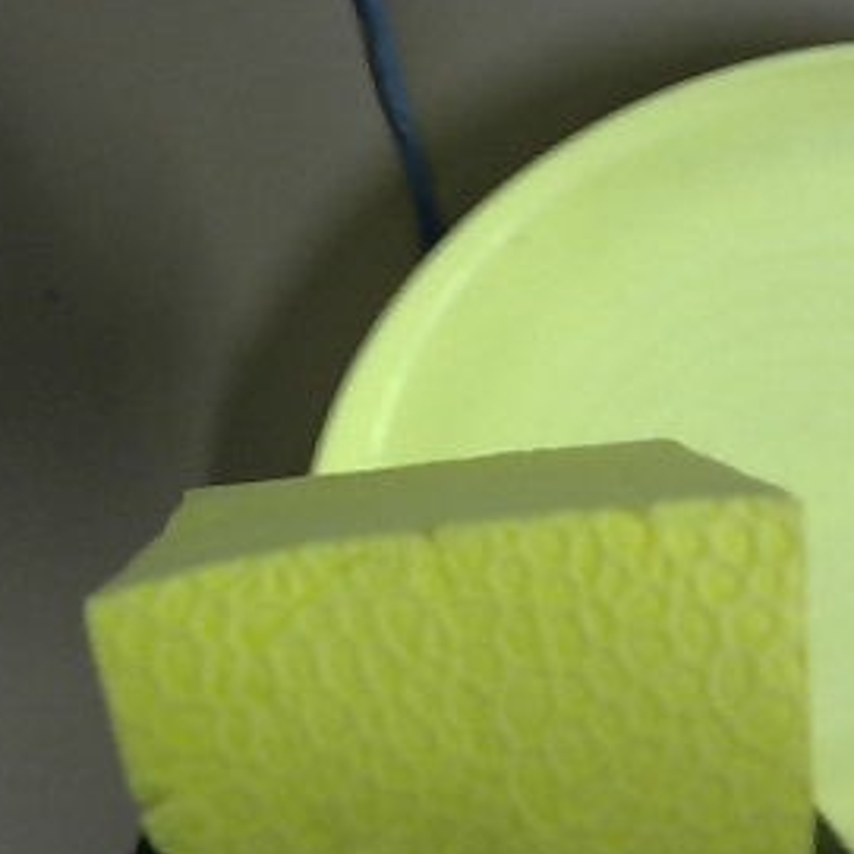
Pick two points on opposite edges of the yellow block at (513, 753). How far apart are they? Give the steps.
True span ≈ 5.9 cm
Edge pixels: (128, 772), (808, 740)
Span in the image = √((808 - 128)² + (772 - 740)²) = 681 px
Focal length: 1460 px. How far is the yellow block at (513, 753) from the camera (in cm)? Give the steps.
Distance from the camera = focal length · true span / span in the image = 1460 · 5.9 / 681 = 12.6 cm
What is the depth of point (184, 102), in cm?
24.4
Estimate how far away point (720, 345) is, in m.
0.265
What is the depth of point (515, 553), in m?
0.125
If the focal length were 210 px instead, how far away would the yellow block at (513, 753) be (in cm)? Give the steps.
Distance from the camera = focal length · true span / span in the image = 210 · 5.9 / 681 = 1.8 cm
